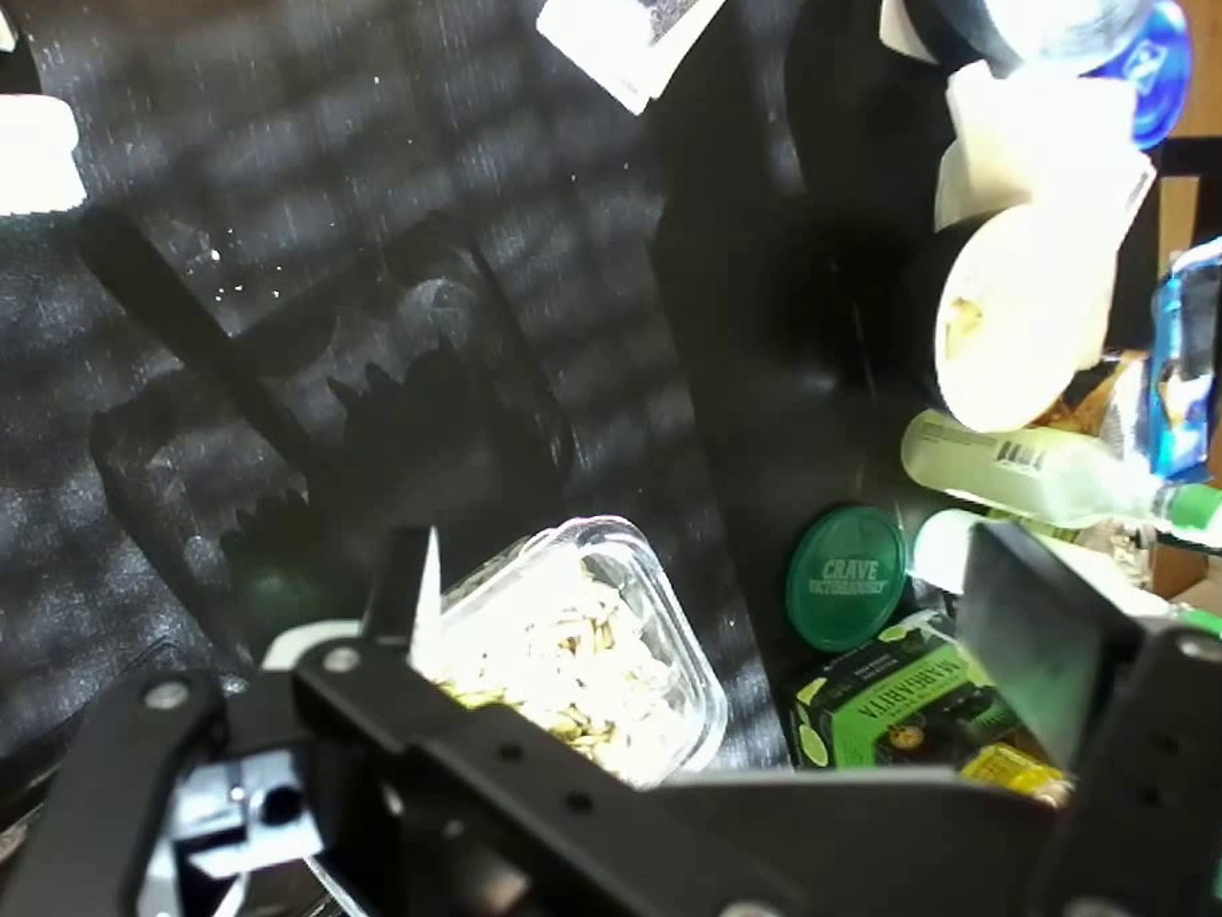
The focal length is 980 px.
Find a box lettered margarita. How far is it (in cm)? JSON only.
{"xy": [882, 701], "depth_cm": 52.4}
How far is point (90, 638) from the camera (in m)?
0.386
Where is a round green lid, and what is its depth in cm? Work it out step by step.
Location: (846, 601)
Endpoints: (846, 504), (846, 652)
Span in the image = 652 - 504 = 148 px
Physical span ≈ 8.7 cm
Depth = focal length · physical span / span in the image = 980 · 8.7 / 148 = 57.6 cm
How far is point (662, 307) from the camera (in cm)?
47.2
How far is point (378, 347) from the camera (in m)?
0.413
